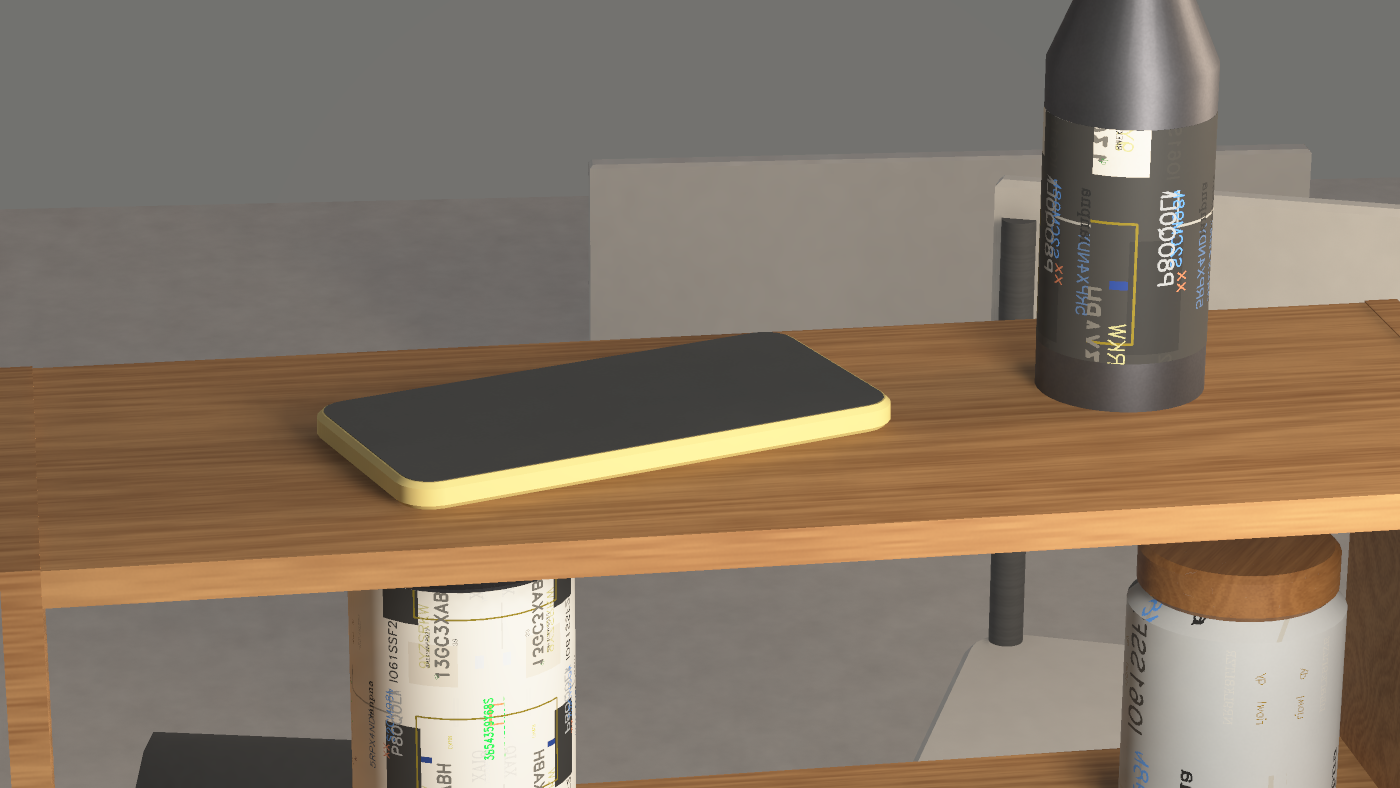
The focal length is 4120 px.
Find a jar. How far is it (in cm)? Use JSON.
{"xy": [1234, 664], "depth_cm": 124.3}
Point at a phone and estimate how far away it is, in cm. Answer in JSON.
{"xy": [599, 419], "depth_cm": 118.0}
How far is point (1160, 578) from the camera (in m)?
1.251
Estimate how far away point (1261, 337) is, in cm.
127.6
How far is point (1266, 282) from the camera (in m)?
3.206
